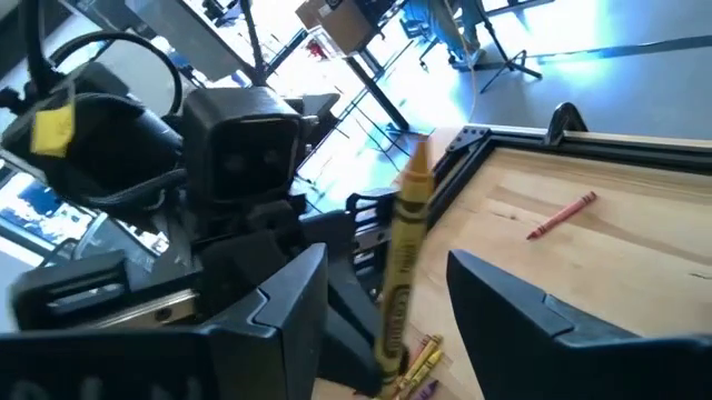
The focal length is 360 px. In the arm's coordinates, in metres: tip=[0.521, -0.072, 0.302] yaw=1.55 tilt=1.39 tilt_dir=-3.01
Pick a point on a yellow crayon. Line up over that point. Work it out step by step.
Yellow crayon: pixel (403, 245)
Where the gripper would land: (397, 261)
Gap right in the picture: about 0.006 m
Gap up in the picture: about -0.003 m
Picture right, in the arm's axes = (cos(yaw), sin(yaw)) = (cos(1.55), sin(1.55)) = (0.021, 1.000)
Picture up, in the arm's axes = (-sin(yaw), cos(yaw)) = (-1.000, 0.021)
Move = gap right * picture right + gap up * picture up = 0.006 * (0.021, 1.000) + (-0.003) * (-1.000, 0.021) = (0.003, 0.006) m
Target = tip + move = (0.521, -0.072) + (0.003, 0.006) = (0.524, -0.066) m
Distance to move = sqrt(0.003^2 + 0.006^2) = 0.007 m
Lined up before the move (within 0.02 m)? 0.007 < 0.02, so yes
